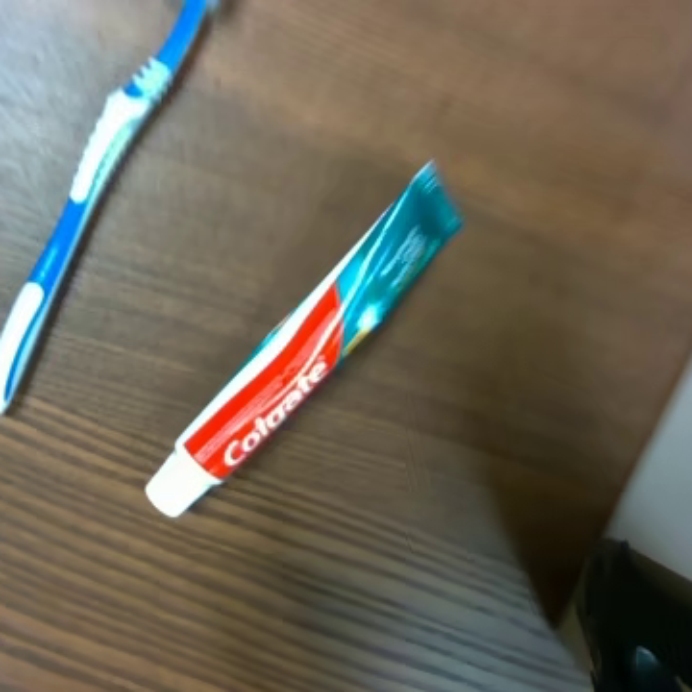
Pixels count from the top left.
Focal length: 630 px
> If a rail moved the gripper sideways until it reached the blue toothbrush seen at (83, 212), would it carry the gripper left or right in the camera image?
left
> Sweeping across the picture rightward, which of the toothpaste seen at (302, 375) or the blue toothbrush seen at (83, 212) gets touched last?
the toothpaste
